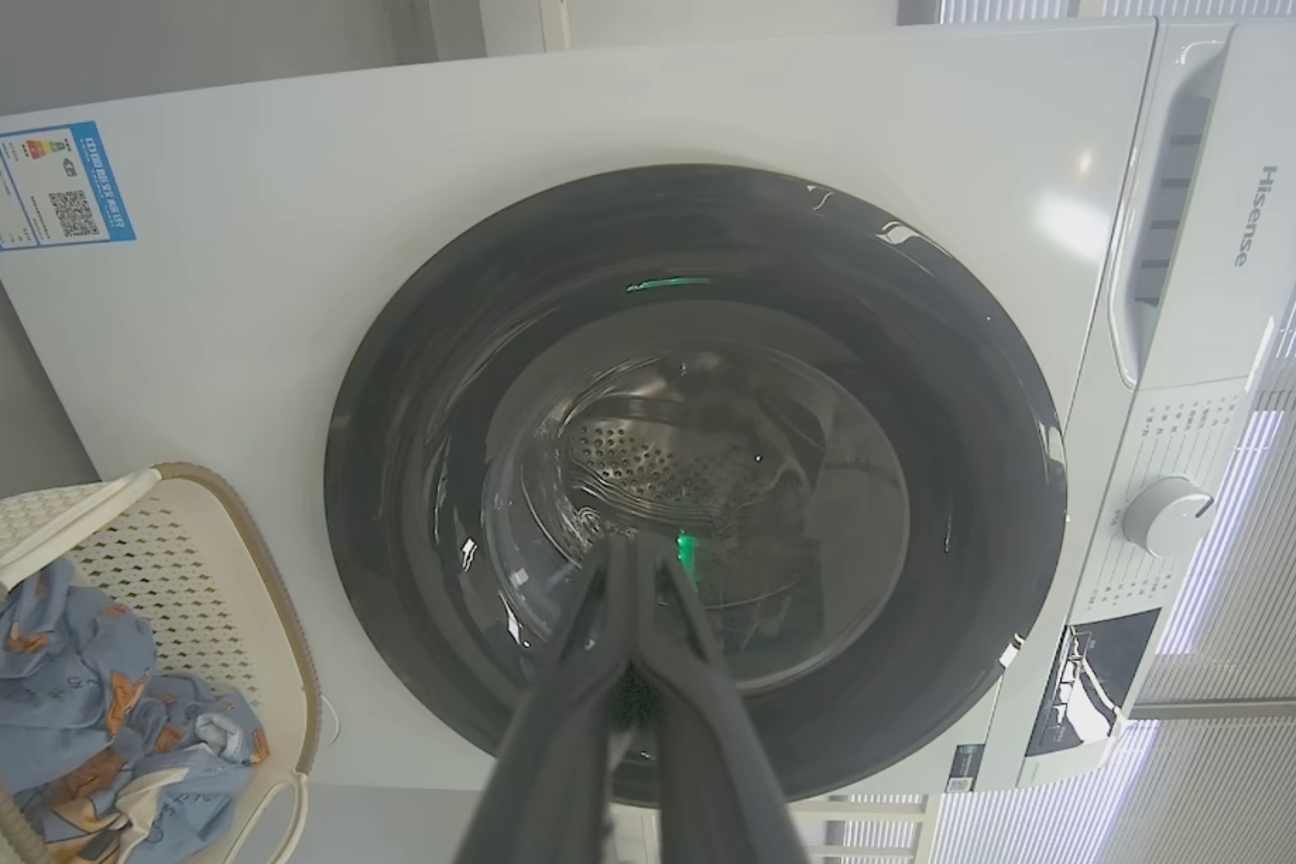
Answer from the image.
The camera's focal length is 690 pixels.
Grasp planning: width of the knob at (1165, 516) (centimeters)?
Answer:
about 5.0 centimeters
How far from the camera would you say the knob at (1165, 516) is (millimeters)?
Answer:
about 461 millimeters
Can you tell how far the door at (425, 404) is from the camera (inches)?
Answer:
about 16.7 inches
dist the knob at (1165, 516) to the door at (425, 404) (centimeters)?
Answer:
about 49.1 centimeters
